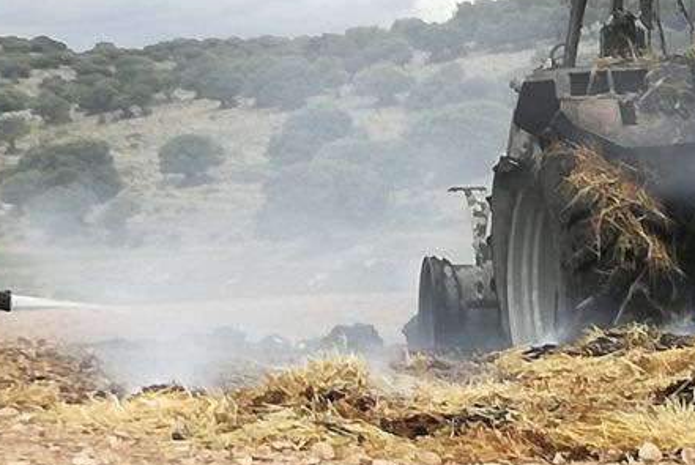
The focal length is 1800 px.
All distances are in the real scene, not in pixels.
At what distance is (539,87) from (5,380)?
3.49m

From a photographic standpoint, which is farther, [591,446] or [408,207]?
[408,207]

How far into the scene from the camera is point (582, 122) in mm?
9939

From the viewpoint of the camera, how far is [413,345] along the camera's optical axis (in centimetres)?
1299

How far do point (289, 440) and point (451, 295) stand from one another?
536 cm

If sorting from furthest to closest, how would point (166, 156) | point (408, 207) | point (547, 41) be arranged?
point (547, 41) > point (166, 156) > point (408, 207)

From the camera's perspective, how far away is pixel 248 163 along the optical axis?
38.3 metres

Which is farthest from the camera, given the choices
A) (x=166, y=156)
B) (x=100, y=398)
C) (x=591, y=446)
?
(x=166, y=156)

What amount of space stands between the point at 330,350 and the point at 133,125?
3445cm

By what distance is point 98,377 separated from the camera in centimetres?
1093

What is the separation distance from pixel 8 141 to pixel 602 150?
3480 centimetres

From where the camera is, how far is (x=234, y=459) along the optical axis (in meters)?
6.87

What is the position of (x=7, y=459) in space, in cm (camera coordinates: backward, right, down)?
(-663, -126, 84)

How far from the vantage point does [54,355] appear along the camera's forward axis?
11.8 meters

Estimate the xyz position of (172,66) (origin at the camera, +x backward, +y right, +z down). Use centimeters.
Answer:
(-5866, -569, -537)

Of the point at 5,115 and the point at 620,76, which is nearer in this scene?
the point at 620,76

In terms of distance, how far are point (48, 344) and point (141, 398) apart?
4.44m

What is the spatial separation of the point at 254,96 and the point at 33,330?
1379 inches

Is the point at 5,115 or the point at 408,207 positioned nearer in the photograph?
the point at 408,207

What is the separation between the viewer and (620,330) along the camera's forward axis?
9.67 m

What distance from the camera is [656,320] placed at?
389 inches

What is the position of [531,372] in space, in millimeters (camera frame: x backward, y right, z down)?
(-9104, 937, 712)

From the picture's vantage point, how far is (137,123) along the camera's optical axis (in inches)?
1814
